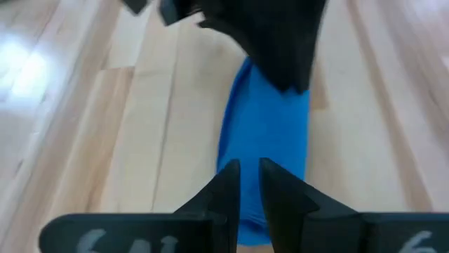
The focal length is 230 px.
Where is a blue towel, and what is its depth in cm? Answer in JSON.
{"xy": [264, 128], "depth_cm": 16.2}
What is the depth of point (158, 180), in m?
0.171
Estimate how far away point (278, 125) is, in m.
0.161
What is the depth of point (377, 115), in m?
0.168
